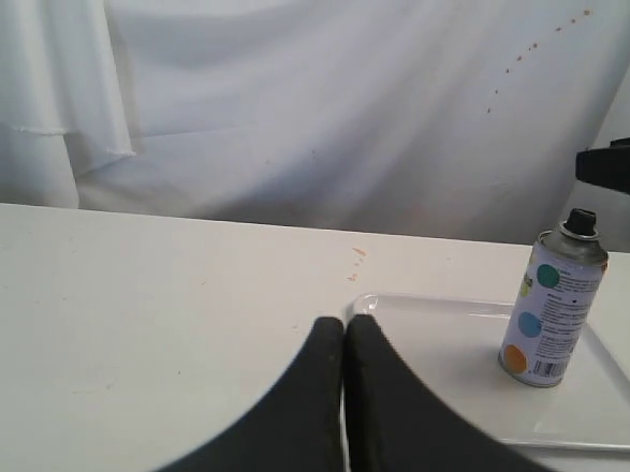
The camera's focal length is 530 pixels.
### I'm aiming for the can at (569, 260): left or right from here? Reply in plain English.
Right, judging by the image.

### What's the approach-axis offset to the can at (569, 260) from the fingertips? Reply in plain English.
31.8 cm or so.

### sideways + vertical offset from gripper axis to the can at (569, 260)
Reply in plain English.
You'd move 19.3 cm right and 10.9 cm down.

